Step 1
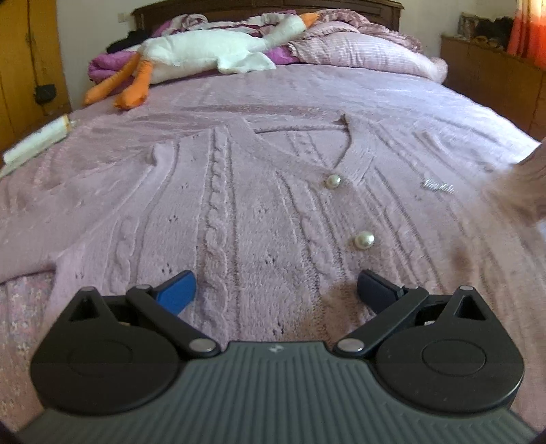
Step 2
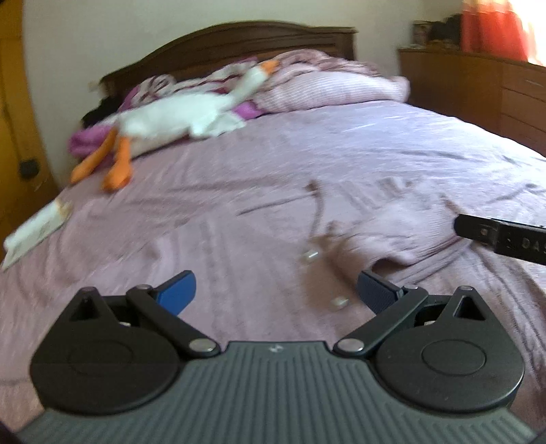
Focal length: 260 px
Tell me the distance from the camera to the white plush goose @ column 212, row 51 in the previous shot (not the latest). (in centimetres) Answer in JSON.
{"answer_cm": 80.7}
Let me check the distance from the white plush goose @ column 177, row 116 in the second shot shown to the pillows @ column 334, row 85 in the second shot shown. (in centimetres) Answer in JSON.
{"answer_cm": 72.3}
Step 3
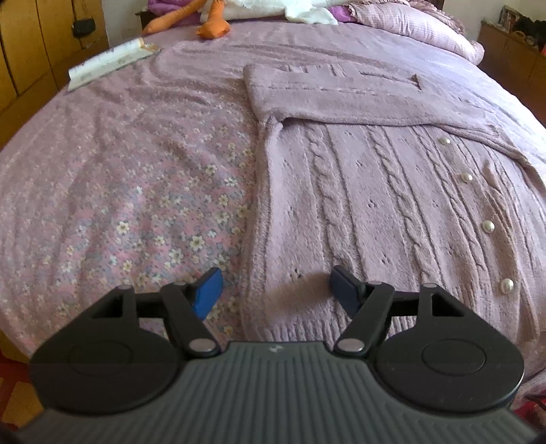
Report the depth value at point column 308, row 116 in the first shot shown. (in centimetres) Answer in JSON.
{"answer_cm": 37.3}
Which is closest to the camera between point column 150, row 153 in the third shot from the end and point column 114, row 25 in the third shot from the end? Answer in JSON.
{"answer": "point column 150, row 153 in the third shot from the end"}
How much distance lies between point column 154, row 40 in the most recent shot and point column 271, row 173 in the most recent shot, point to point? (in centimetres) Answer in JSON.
{"answer_cm": 86.6}
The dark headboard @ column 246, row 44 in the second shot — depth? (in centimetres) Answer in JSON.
{"answer_cm": 164.4}
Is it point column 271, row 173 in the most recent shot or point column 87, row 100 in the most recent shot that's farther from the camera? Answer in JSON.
{"answer": "point column 87, row 100 in the most recent shot"}
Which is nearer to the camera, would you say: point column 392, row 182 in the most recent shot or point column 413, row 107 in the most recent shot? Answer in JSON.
{"answer": "point column 392, row 182 in the most recent shot"}
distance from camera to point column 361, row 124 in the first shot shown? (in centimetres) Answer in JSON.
{"answer_cm": 32.8}
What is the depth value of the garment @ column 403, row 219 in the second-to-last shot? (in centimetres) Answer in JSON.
{"answer_cm": 28.1}
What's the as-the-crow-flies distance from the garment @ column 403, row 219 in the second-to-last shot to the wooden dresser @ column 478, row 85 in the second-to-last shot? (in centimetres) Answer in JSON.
{"answer_cm": 165.5}
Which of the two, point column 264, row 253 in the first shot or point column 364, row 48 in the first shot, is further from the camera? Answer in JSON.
{"answer": "point column 364, row 48 in the first shot"}
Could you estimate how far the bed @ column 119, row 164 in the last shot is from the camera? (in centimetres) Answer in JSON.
{"answer_cm": 22.6}
